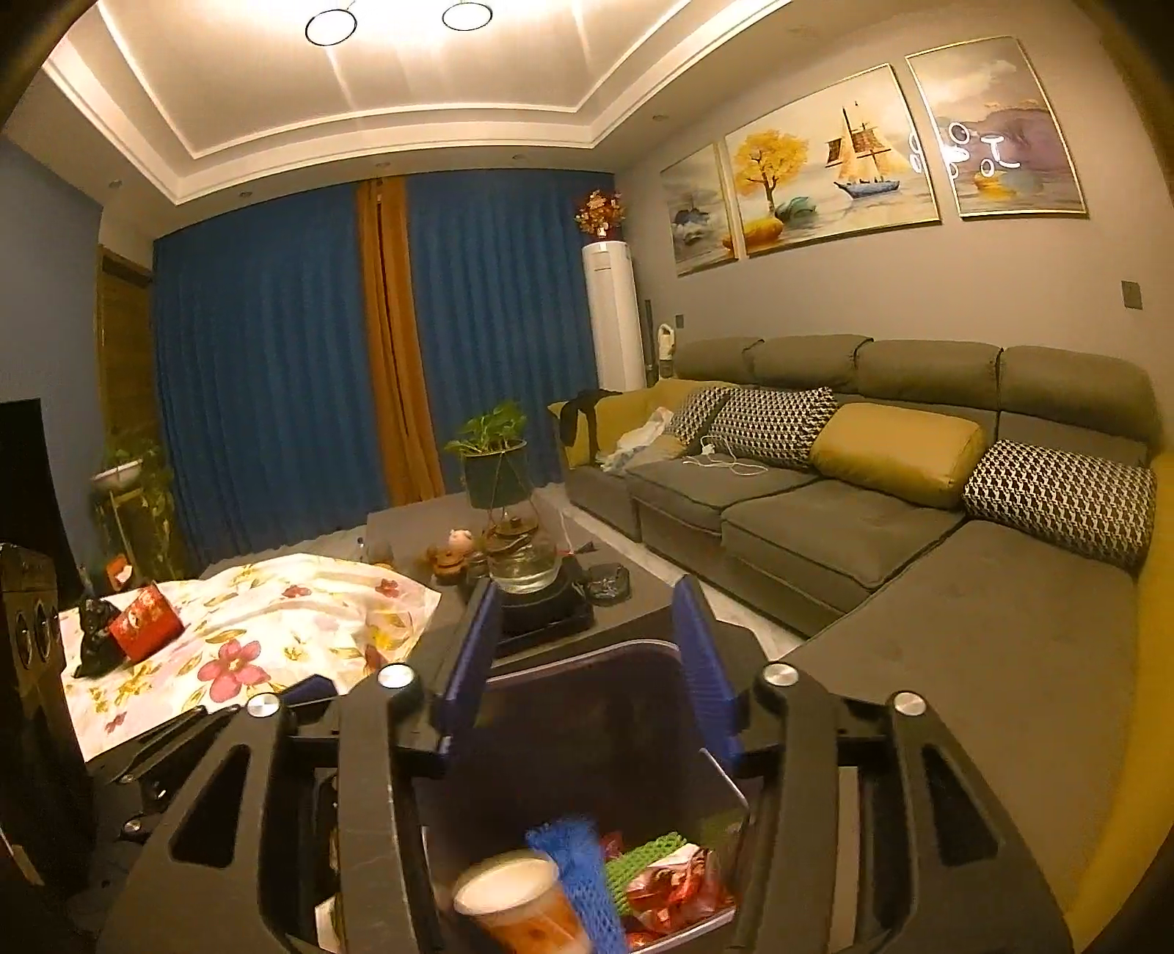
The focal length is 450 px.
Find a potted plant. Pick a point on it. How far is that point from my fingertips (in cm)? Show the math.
Where the fingertips would meet: at (588, 604), depth ≈ 12.9 cm
Potted plant: at (491, 448), depth ≈ 122.1 cm
Forward = object depth - fingertip depth = 122.1 - 12.9 = 109.2 cm
Right of the fingertips ≈ -25.6 cm
Down from the fingertips ≈ -12.1 cm
Total distance = sqrt(forward^2 + right^2 + down^2) = sqrt(109.2^2 + (-25.6)^2 + (-12.1)^2) = 112.8 cm
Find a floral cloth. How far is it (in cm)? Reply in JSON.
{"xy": [271, 624], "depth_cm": 32.6}
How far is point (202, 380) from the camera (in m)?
2.20
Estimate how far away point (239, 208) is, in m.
2.05
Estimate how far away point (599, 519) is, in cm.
238.6
